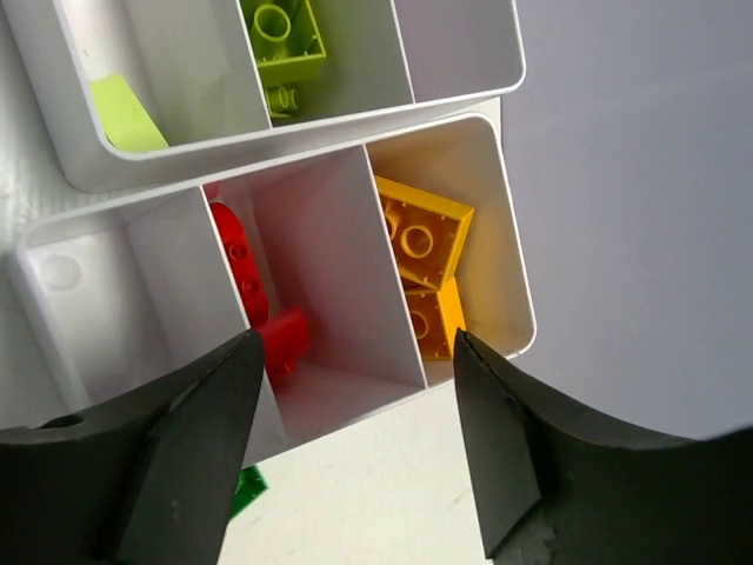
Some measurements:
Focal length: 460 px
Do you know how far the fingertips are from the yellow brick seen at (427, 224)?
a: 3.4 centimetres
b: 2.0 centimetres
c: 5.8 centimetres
c

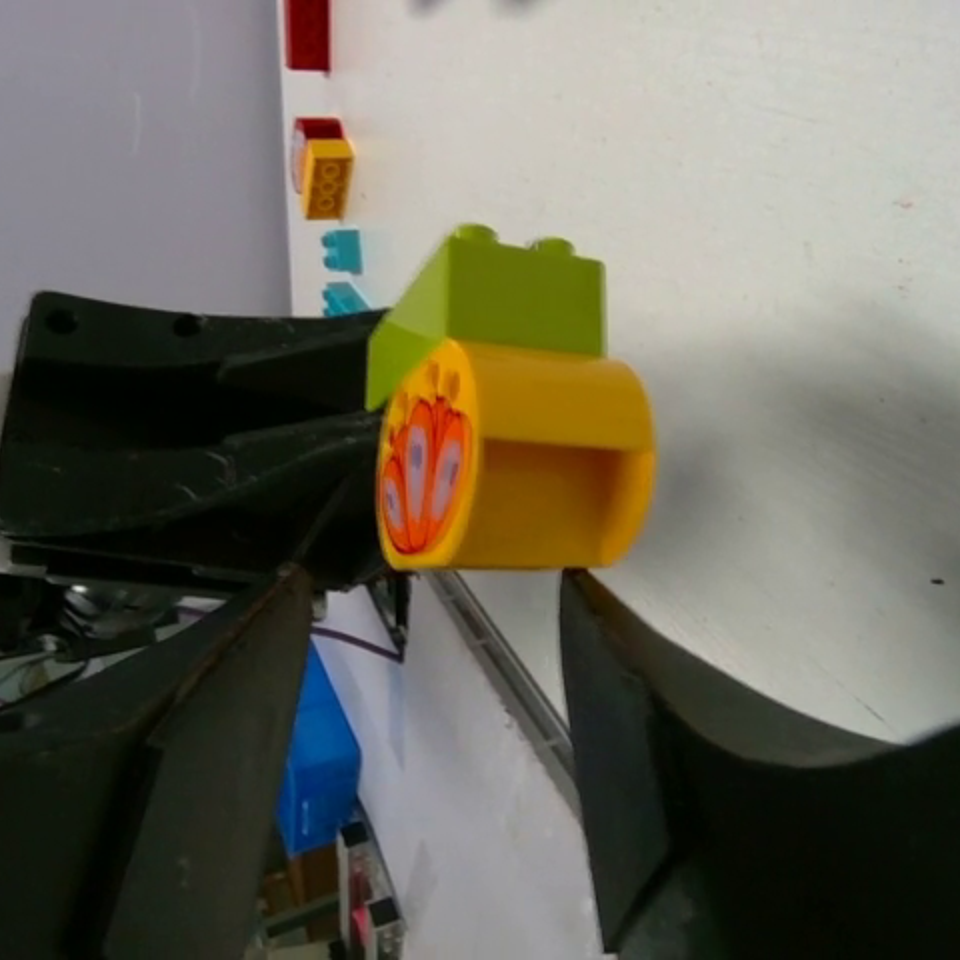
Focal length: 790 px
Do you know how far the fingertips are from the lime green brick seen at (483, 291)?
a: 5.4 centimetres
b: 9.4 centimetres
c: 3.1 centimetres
a

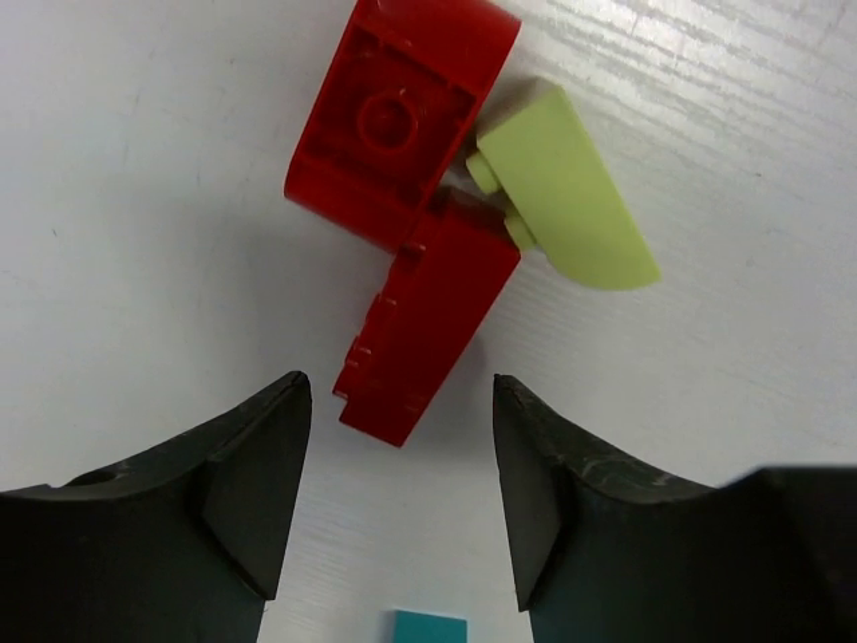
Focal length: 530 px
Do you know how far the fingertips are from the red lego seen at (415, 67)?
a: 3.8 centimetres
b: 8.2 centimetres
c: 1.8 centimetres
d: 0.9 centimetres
b

